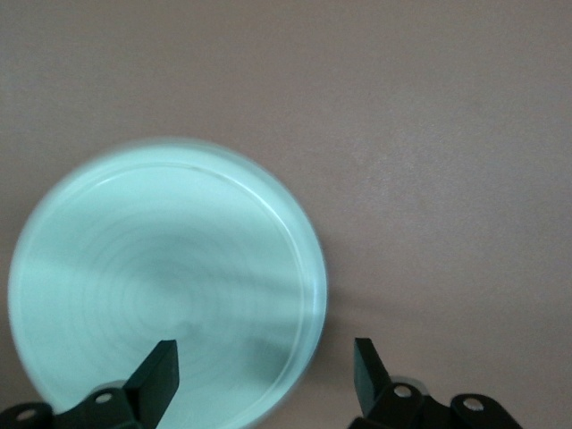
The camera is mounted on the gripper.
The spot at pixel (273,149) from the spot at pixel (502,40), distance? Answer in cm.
15.2 cm
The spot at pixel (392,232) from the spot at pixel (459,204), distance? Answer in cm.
4.4 cm
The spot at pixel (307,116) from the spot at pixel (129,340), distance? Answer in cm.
17.1 cm
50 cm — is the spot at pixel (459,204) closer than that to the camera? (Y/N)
Y
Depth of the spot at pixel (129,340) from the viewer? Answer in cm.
20.5 cm
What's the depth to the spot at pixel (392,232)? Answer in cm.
21.1 cm
